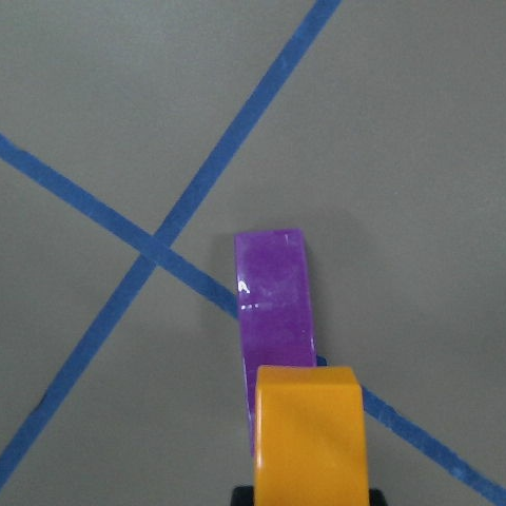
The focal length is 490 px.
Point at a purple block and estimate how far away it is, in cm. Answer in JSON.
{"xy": [274, 300], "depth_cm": 20.6}
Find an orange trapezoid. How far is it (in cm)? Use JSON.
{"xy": [309, 432], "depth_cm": 14.2}
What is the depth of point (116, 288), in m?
0.236
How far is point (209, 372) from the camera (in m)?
0.238
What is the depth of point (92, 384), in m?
0.238
